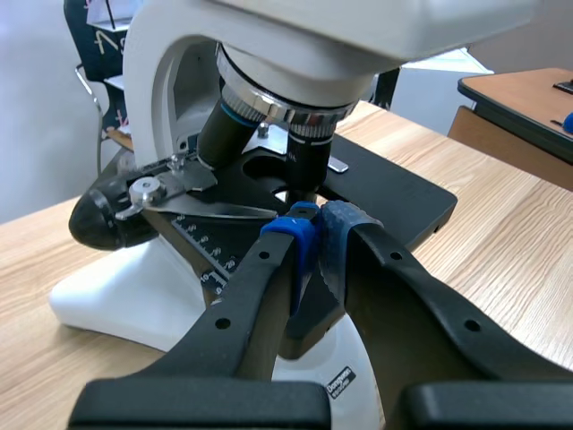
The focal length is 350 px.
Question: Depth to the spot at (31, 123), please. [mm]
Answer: 1164mm

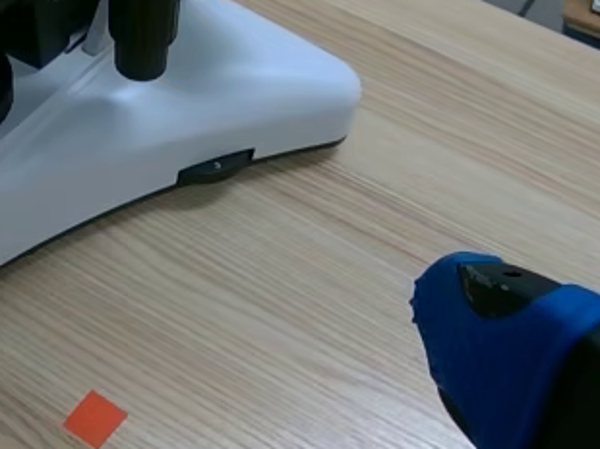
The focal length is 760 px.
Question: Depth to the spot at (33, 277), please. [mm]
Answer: 333mm

